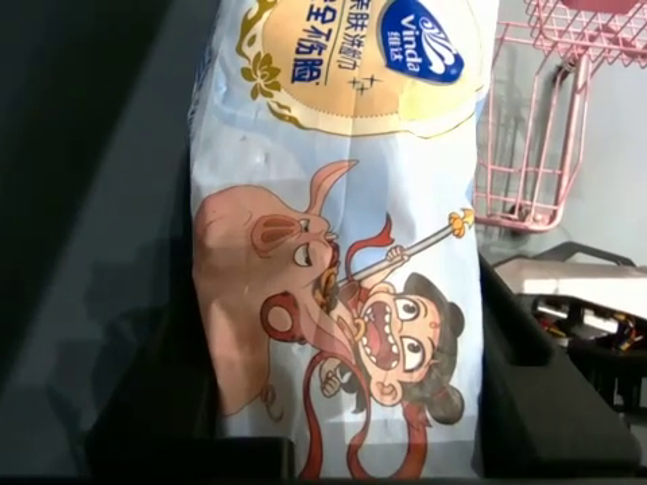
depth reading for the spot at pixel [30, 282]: 7 inches
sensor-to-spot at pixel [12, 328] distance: 7 inches
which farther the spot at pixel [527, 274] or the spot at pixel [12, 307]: the spot at pixel [527, 274]
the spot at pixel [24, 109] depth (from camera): 8 inches
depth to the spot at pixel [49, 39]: 9 inches
